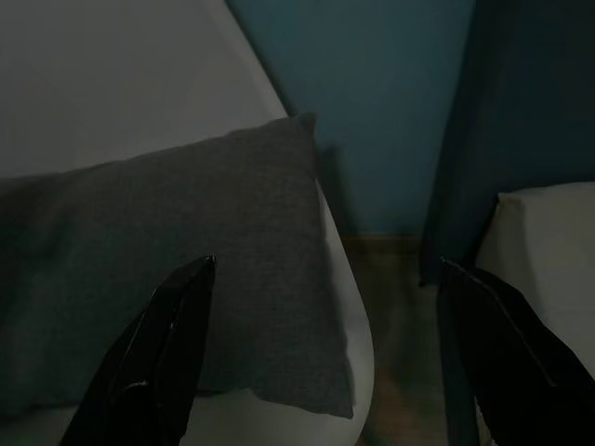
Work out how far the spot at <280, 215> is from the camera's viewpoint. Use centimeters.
The depth is 34 centimeters.

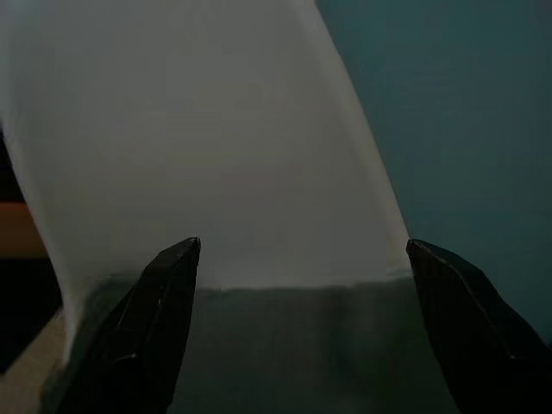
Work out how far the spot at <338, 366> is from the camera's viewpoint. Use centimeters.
The depth is 26 centimeters.

